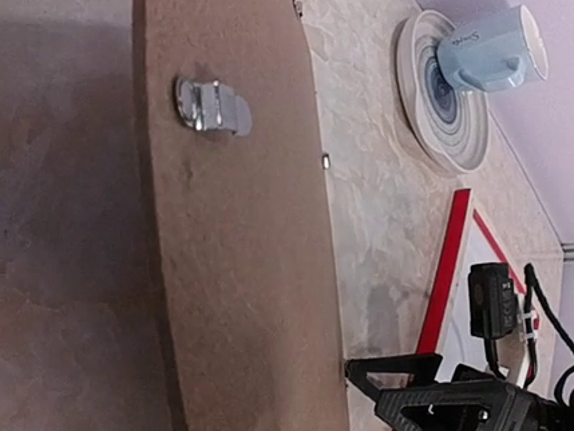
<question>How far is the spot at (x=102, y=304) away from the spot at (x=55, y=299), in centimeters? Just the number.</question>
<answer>2.6</answer>
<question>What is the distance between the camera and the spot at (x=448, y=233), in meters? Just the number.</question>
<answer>0.487</answer>
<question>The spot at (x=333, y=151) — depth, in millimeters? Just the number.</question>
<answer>368</answer>
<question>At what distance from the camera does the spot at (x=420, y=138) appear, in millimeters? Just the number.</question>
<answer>439</answer>
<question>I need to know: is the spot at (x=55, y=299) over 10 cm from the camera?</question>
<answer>yes</answer>
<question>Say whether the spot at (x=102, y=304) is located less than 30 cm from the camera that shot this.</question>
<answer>yes</answer>
